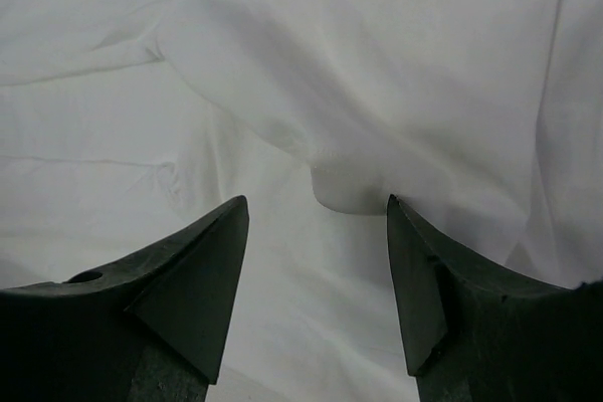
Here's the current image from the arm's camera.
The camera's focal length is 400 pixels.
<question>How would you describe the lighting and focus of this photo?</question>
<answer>The photo is dim and low in contrast, with a slightly soft focus.</answer>
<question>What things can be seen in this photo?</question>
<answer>Pale, wrinkled fabric and two dark gripper fingers</answer>
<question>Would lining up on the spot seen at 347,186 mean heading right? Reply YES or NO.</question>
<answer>YES</answer>
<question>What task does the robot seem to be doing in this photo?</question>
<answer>It seems to be handling or getting ready to grasp some cloth.</answer>
